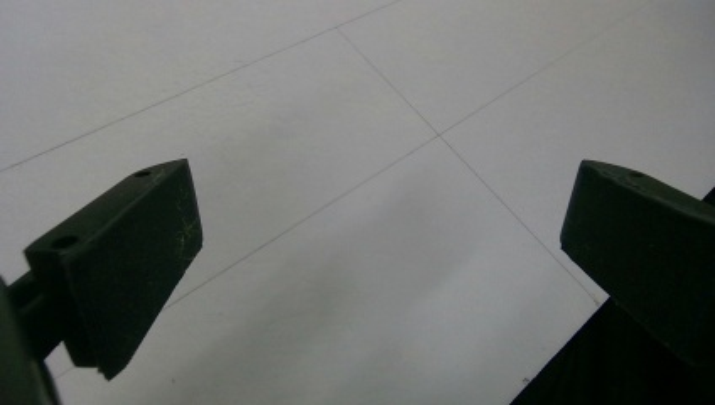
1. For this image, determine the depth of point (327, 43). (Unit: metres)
0.21m.
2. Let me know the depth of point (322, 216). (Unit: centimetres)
16cm.
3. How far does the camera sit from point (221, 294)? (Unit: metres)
0.15m.
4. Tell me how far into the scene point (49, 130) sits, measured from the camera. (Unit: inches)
7in.
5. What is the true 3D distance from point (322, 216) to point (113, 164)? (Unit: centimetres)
10cm.
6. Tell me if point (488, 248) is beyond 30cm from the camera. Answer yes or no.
No.
